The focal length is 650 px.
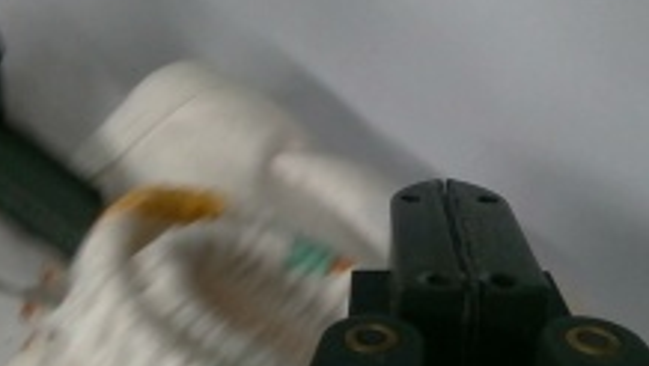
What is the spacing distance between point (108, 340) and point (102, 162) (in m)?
0.05

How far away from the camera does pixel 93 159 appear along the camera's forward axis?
0.461ft

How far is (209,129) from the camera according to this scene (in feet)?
0.37

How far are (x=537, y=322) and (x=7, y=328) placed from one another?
0.16 metres

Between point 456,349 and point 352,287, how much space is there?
0.02 meters

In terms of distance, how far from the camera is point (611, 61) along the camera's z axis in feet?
0.41

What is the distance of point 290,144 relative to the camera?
111 mm

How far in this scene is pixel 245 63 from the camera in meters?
0.17

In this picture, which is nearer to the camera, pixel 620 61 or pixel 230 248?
pixel 230 248

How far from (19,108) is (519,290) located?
0.19m

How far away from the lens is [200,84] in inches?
4.75

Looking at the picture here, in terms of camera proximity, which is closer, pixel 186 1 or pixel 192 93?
pixel 192 93

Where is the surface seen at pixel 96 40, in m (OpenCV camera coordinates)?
(-0.069, -0.043, 0.202)

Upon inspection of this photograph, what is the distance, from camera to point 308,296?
0.10 meters

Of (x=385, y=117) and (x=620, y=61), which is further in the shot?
(x=385, y=117)

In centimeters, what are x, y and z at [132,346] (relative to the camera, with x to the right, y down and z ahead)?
(-2.7, 2.3, 9.3)

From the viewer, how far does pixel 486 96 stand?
137 mm

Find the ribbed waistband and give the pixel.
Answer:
[206,287]
